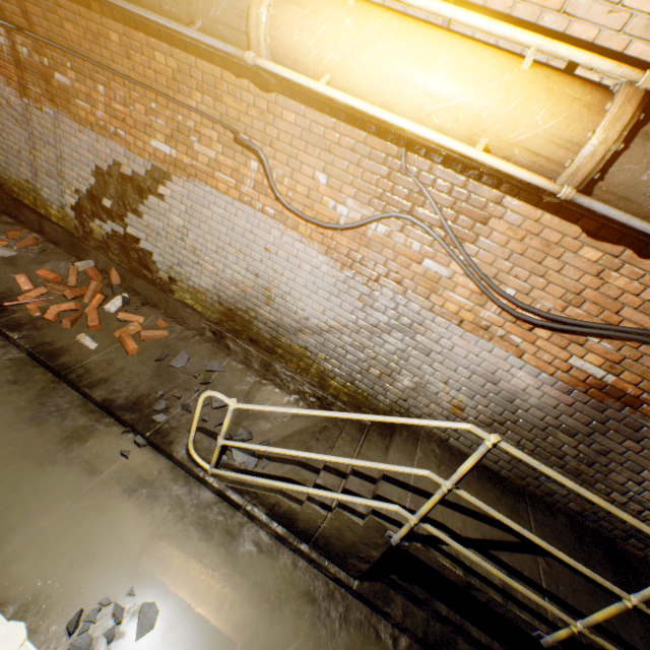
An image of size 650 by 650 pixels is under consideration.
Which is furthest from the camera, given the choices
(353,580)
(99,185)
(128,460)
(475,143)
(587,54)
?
(99,185)

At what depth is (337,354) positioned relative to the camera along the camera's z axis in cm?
390

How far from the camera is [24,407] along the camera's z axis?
3.31 meters

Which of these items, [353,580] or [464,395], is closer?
[353,580]

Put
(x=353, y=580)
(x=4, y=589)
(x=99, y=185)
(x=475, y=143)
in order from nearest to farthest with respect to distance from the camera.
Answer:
(x=475, y=143), (x=4, y=589), (x=353, y=580), (x=99, y=185)

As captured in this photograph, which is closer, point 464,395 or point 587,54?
point 587,54

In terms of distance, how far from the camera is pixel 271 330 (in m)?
4.16

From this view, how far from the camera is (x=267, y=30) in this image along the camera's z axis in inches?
77.2

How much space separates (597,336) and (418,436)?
1.93 meters

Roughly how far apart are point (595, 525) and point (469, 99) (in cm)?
426

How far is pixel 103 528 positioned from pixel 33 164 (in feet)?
16.9

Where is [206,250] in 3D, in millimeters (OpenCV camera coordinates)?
(-1493, -942, 4102)

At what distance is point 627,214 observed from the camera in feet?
5.26

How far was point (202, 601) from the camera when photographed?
260 centimetres

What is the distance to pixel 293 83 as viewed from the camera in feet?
7.98

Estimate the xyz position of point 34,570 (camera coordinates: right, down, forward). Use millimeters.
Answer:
(-2144, 1807, 2395)

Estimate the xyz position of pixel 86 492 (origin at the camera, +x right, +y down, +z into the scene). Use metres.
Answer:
(-2.14, 1.50, 2.91)

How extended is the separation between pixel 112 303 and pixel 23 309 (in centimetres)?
99

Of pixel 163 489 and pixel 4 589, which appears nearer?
pixel 4 589

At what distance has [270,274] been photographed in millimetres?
3863

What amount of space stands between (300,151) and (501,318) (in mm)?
2482

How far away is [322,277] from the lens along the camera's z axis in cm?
361

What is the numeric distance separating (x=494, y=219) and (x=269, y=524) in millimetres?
3436
